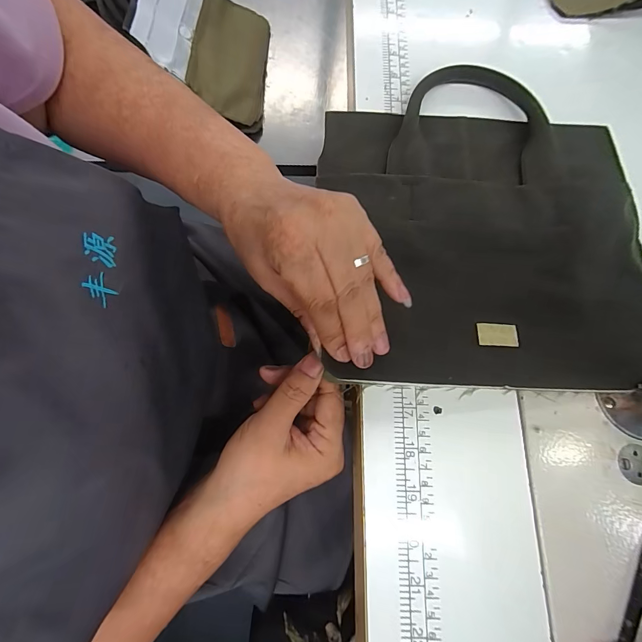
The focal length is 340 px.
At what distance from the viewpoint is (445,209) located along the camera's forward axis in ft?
0.862

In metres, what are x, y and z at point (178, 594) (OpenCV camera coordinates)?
(-0.090, 0.171, 0.211)

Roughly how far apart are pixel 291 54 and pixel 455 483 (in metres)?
0.750

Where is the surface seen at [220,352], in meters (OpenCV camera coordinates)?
(-0.097, 0.031, 0.322)

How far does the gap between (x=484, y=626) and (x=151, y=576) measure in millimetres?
197

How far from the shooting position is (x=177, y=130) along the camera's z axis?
0.220m

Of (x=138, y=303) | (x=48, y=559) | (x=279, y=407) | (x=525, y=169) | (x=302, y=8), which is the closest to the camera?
(x=48, y=559)

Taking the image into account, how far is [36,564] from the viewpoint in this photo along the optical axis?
14.4cm

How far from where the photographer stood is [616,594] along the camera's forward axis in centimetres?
21.3

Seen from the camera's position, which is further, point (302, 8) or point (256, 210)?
point (302, 8)

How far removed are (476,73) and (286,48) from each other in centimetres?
50.4

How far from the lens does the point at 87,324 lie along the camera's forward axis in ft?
0.529

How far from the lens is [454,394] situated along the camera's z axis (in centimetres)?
23.6

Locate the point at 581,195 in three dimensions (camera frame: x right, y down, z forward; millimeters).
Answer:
(196, -95, 273)

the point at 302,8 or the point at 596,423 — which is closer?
the point at 596,423

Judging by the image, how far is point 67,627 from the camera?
159mm

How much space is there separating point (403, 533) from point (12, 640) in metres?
0.195

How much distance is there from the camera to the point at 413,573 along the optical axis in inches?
8.13

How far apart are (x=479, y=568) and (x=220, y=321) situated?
0.277m

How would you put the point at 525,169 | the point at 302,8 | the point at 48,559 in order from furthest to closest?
the point at 302,8, the point at 525,169, the point at 48,559

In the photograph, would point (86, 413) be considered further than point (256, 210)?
No

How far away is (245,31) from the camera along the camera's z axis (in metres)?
0.619

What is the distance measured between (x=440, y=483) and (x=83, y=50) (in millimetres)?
364
